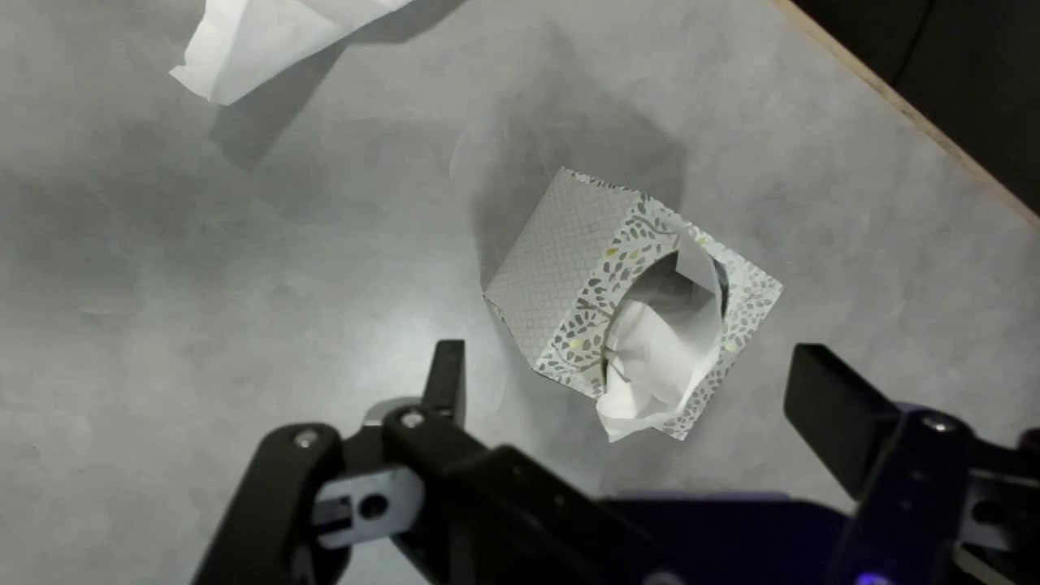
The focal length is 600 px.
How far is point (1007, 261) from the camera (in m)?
0.562
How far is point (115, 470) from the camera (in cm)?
40.3
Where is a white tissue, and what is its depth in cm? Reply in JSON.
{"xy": [662, 340], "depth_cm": 29.4}
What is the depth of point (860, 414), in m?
0.129
